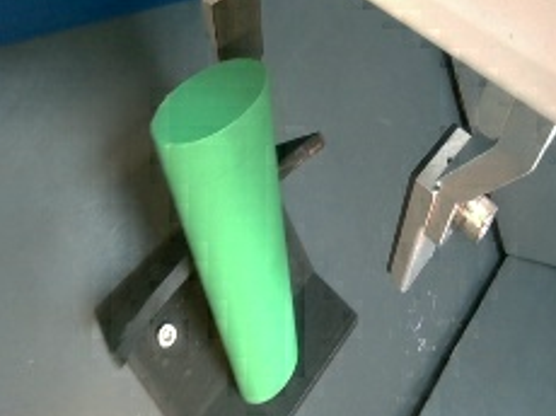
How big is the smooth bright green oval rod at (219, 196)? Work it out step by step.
True size ~ 14.9 cm
Opposite edges: (206, 71), (242, 395)
Size in pixels = sqrt((242 - 206)**2 + (395 - 71)**2) = 326 px
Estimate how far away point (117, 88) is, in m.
0.206
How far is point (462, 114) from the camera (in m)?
0.372
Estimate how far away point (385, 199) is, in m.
0.319
